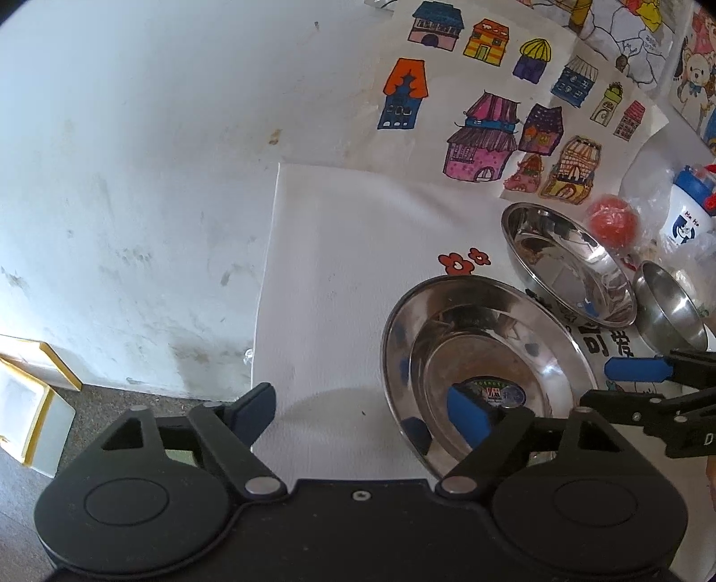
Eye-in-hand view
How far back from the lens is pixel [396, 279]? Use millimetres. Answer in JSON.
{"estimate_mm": 240}
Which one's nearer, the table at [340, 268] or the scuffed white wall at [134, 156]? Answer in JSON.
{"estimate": "table"}
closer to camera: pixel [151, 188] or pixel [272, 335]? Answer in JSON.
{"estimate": "pixel [272, 335]"}
